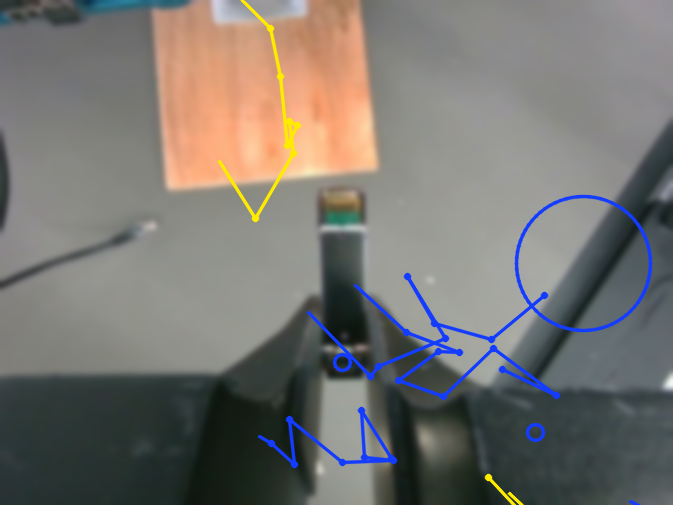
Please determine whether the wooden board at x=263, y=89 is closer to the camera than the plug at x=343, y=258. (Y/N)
N

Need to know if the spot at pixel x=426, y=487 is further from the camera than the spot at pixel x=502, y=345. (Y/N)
N

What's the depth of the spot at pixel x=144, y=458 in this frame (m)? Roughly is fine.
0.03 metres

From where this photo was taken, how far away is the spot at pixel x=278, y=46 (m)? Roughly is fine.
0.44 metres

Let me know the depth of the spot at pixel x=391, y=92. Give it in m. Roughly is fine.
0.45 metres

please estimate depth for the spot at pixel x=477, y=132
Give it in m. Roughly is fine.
0.45 metres

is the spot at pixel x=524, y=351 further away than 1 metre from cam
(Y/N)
N

